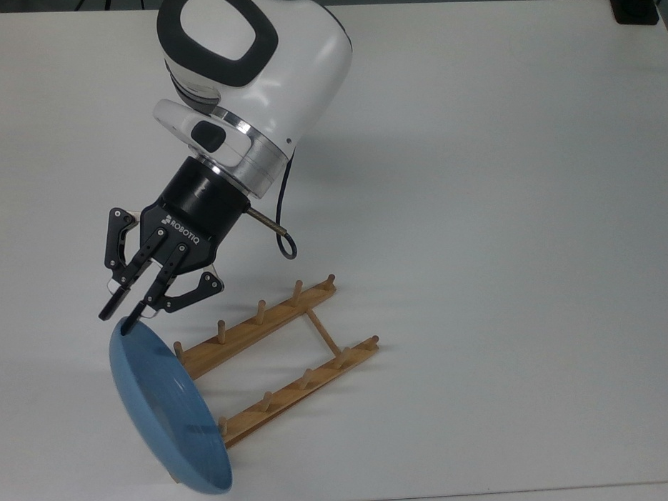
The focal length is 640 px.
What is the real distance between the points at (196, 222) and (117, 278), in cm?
9.7
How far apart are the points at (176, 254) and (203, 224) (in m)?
0.041
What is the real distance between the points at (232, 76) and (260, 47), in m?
0.035
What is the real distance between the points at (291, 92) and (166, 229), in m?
0.171
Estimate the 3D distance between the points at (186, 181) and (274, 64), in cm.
13.4
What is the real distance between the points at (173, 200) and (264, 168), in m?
0.089
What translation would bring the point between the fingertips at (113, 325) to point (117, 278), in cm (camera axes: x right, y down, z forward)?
0.4, -4.6, -0.5
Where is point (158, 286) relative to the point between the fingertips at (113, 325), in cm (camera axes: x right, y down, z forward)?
4.5, -3.9, -1.1
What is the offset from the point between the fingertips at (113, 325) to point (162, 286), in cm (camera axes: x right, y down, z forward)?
4.8, -3.9, -1.2
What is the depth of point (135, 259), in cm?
59.9
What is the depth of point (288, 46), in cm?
58.1
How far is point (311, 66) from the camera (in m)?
0.580
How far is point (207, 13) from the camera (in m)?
0.568
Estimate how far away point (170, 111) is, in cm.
56.0
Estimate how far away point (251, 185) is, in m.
0.596
